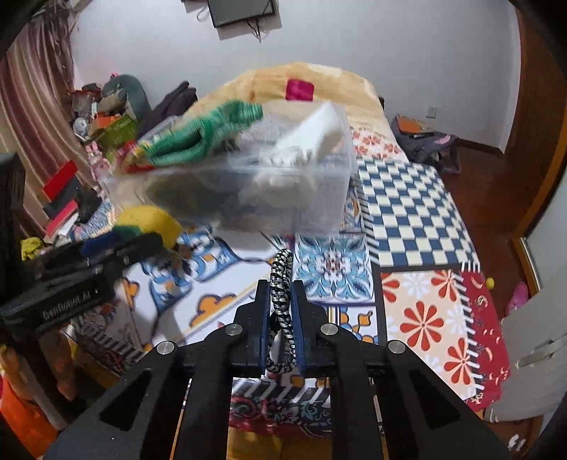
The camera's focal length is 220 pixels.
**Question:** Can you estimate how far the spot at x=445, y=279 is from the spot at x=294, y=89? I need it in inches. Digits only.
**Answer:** 25.1

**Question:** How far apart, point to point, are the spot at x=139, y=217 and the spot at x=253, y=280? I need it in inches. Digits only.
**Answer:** 4.2

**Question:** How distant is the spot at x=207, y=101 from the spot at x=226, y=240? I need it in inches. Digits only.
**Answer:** 27.5

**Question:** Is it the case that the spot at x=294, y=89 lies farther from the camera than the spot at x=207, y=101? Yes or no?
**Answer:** No.

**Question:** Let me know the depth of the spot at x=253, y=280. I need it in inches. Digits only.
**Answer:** 6.7

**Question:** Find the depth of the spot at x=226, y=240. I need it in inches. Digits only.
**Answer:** 7.8

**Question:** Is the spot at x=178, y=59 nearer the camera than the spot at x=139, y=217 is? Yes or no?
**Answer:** No.

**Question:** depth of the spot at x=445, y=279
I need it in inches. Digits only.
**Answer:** 5.8

